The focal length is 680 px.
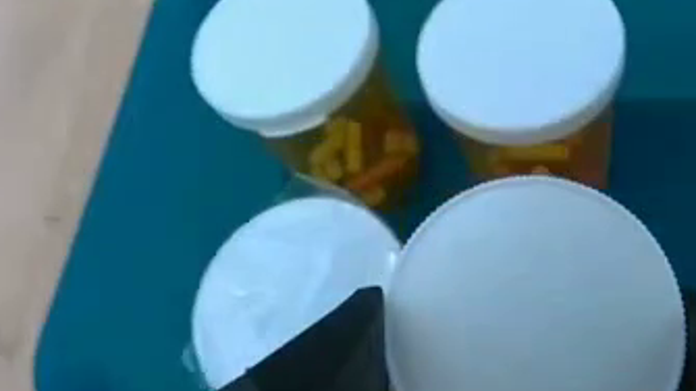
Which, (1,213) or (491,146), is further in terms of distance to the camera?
(1,213)

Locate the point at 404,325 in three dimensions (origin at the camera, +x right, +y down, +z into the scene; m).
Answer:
(0.008, 0.019, 0.096)

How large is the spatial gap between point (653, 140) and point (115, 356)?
6.01 inches

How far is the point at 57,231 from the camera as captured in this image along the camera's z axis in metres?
0.25

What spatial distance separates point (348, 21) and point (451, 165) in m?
0.07

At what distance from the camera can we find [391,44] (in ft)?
0.62

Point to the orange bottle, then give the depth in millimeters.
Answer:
(526, 329), 91 millimeters

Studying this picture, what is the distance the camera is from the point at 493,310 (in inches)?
3.64

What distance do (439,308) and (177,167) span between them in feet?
0.32

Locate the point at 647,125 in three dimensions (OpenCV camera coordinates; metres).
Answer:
(0.090, -0.021, 0.191)

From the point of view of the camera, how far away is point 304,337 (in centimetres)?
8.9

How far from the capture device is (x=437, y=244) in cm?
9.6

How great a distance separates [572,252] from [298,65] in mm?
87

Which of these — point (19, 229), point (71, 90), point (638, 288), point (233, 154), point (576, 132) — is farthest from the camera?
point (71, 90)

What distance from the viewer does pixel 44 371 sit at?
0.15 meters

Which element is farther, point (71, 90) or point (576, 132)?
point (71, 90)

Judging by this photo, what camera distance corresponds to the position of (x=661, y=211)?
0.590 ft

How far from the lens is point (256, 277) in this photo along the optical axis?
137 millimetres
